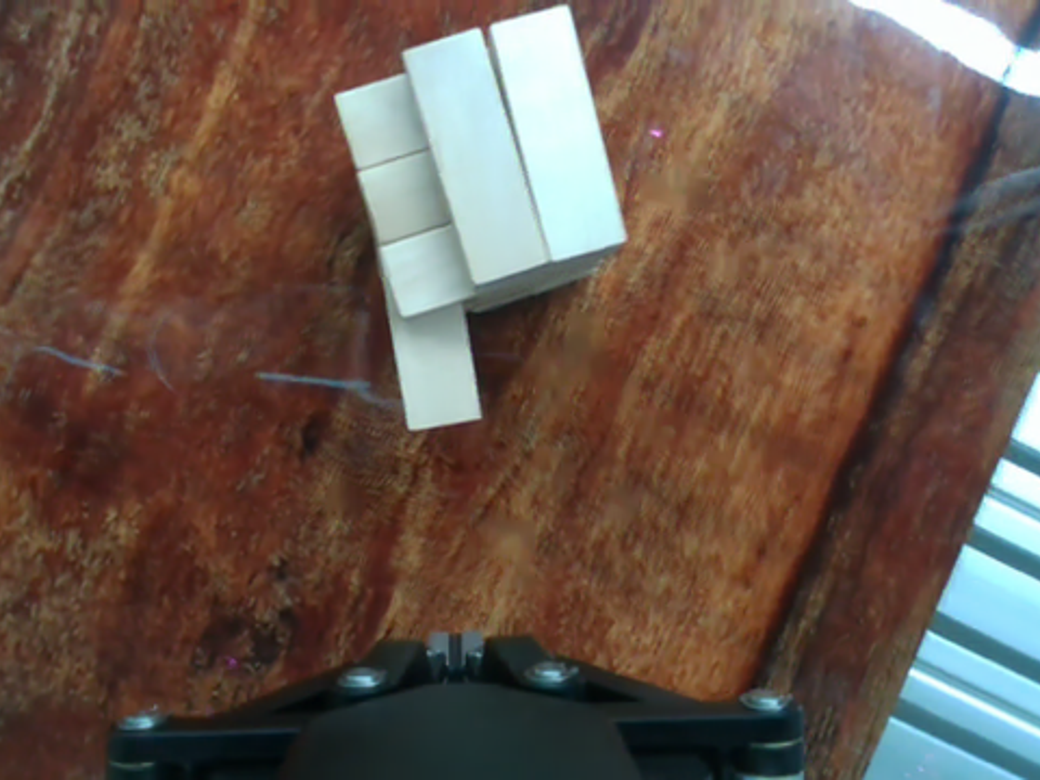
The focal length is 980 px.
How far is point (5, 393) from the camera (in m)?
0.397
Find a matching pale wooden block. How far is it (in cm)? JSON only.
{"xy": [375, 109], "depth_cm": 31.6}
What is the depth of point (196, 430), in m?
0.400
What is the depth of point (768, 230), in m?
0.408
